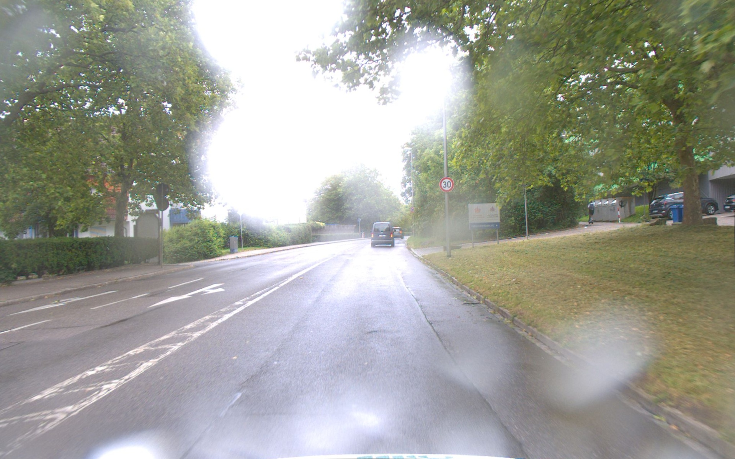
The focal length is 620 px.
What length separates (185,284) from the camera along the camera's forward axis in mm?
18732

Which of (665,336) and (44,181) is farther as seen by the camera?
(44,181)

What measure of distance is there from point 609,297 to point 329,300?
576cm

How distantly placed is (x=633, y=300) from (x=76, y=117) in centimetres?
2503

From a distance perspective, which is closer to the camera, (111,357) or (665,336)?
(665,336)

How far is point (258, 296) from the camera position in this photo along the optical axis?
45.9 feet

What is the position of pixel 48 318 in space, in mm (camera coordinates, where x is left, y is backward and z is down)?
(6335, -12064, 1732)

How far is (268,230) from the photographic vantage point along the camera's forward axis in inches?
2102

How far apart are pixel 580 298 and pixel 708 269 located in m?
3.89

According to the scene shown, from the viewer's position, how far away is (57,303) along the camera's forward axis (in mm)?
15453

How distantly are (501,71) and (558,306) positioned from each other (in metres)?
3.68

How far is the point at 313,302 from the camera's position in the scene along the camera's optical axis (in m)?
12.8

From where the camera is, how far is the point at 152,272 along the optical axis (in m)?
24.6

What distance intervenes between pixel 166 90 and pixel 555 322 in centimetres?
1636

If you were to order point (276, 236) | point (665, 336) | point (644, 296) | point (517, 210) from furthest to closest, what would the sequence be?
point (276, 236), point (517, 210), point (644, 296), point (665, 336)

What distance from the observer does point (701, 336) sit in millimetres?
6969

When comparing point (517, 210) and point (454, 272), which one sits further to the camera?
point (517, 210)

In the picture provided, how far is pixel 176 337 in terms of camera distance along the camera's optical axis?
880 centimetres

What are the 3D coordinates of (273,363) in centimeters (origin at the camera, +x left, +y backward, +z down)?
(114, -710, 150)

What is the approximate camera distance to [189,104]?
66.9 feet

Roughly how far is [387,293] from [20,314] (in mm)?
7907

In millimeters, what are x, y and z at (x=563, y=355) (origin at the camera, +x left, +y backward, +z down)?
(-2328, -7566, 1508)

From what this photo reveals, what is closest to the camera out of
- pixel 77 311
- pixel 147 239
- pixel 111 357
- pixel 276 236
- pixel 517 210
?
pixel 111 357
